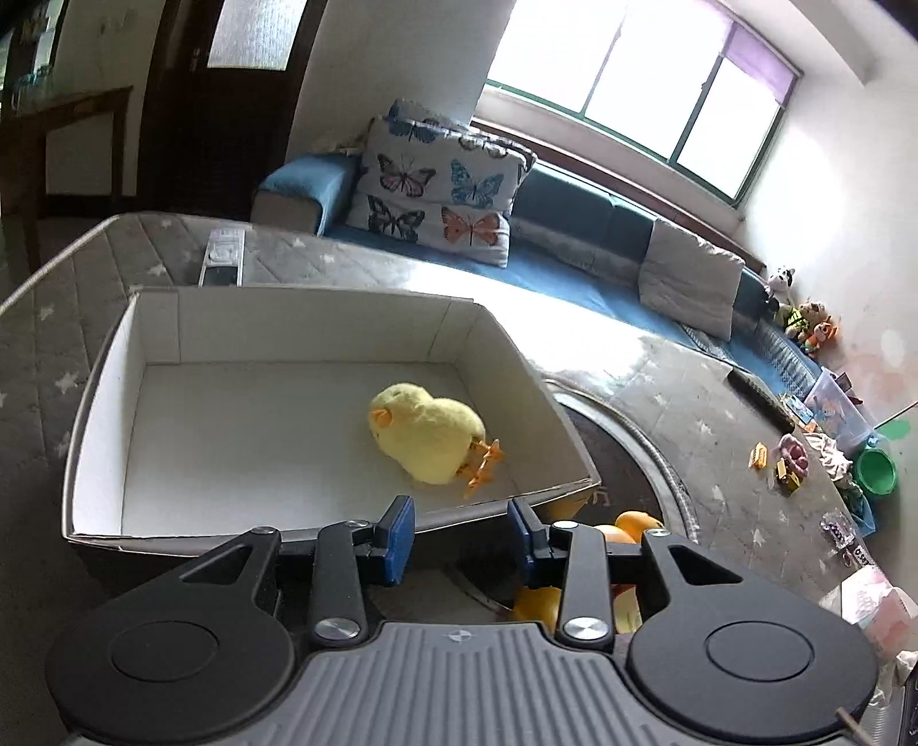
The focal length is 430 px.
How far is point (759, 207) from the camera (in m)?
2.257
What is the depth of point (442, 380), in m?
0.366
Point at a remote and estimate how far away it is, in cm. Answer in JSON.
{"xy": [221, 259], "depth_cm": 38.4}
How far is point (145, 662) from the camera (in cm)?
4.3
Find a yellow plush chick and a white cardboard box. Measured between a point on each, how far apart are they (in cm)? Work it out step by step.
Yellow plush chick: pixel (428, 434), depth ~ 25.3 cm
White cardboard box: pixel (104, 373), depth ~ 16.9 cm
Difference in the image plane ~ 17.5 cm
Depth difference = 25.3 - 16.9 = 8.4 cm
Distance = sqrt(difference in the image plane**2 + depth difference**2) = sqrt(17.5**2 + 8.4**2) = 19.4 cm
